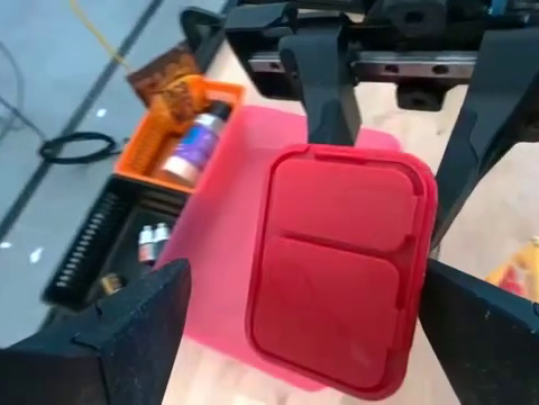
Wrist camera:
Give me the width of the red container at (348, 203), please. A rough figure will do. around 45 millimetres
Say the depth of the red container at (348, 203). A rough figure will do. around 94 millimetres
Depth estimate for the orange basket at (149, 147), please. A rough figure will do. around 459 millimetres
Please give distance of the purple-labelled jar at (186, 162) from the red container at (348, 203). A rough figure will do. around 344 millimetres
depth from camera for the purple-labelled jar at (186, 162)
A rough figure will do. around 416 millimetres
